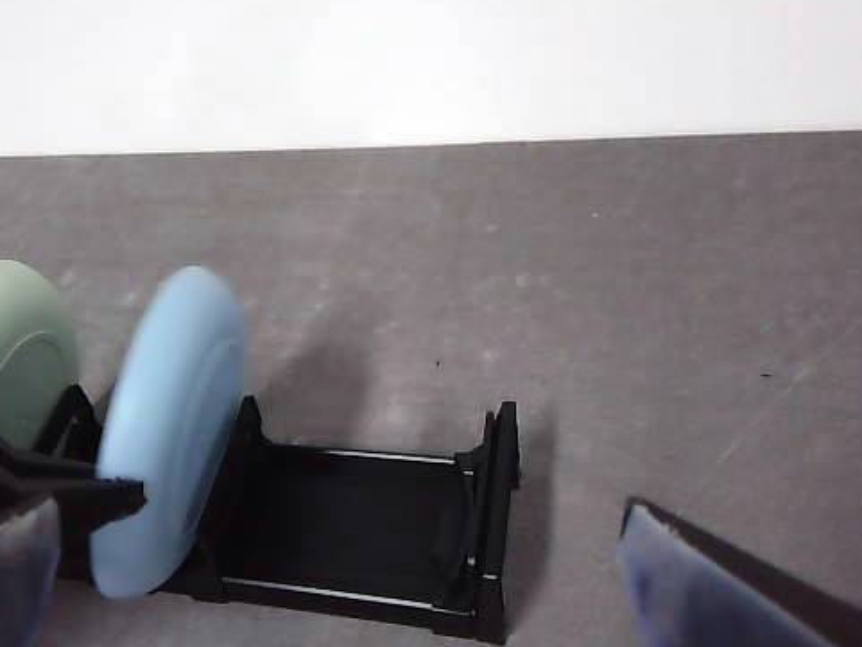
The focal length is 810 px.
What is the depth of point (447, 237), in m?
0.72
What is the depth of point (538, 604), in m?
0.48
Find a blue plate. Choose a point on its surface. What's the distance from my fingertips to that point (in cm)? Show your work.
Where the fingertips would meet: at (343, 515), depth ≈ 13.4 cm
Blue plate: at (176, 396), depth ≈ 40.2 cm
Forward = object depth - fingertip depth = 40.2 - 13.4 = 26.8 cm
Right of the fingertips ≈ -8.3 cm
Down from the fingertips ≈ -0.7 cm
Total distance = √(forward² + right² + down²) = √(26.8² + (-8.3)² + (-0.7)²) = 28.1 cm
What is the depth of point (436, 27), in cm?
73.5
